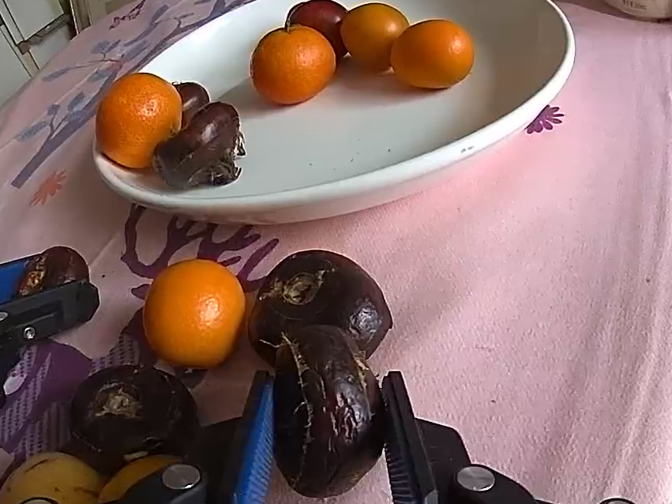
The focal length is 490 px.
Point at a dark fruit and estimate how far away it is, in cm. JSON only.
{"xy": [316, 286], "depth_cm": 15.2}
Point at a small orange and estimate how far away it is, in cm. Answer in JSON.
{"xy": [193, 311], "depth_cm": 14.6}
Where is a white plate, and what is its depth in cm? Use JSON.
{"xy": [373, 140], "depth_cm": 21.3}
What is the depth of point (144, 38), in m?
0.45
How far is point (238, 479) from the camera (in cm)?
7.7
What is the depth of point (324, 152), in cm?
21.5
